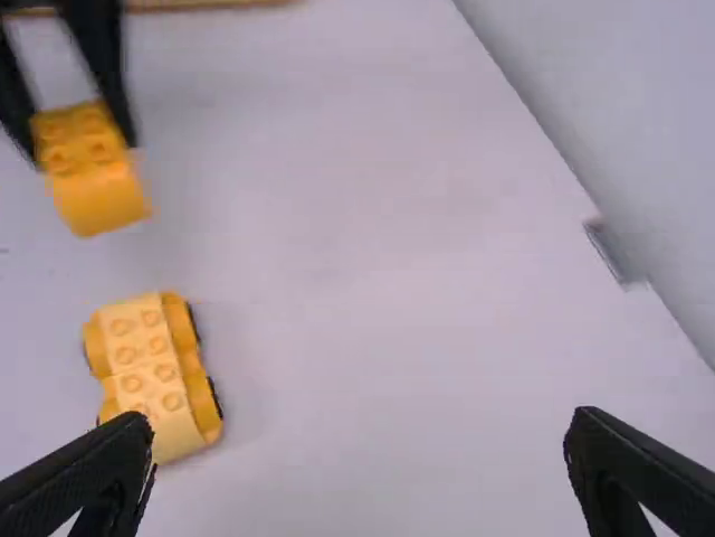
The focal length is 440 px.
Keeping the gripper fixed, to line up with it the yellow block at <83, 153> would have to be pushed in this view to the right.
Looking at the image, the yellow vehicle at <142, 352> is positioned relative to the yellow block at <83, 153> in this vertical direction: down.
The yellow vehicle is out of line with the gripper, and to fix that it must be moved in the image to the right.
